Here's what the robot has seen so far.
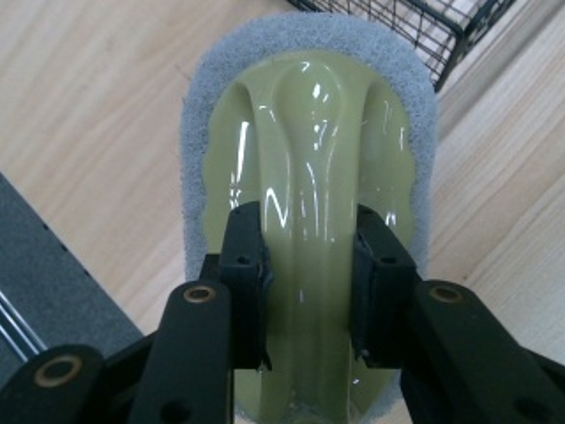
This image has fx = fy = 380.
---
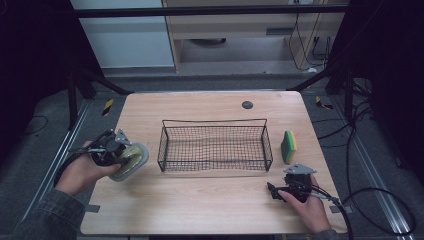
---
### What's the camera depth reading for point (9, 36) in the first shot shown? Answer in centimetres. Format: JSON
{"answer_cm": 29.1}

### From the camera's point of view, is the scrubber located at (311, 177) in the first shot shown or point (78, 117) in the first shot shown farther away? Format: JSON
{"answer": "point (78, 117) in the first shot shown"}

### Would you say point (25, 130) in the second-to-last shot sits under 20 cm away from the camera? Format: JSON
{"answer": false}

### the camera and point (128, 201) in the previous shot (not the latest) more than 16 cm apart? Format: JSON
{"answer": true}

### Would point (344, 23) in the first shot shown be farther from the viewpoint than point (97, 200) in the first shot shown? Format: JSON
{"answer": false}

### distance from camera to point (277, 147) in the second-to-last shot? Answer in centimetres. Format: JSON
{"answer_cm": 8.3}

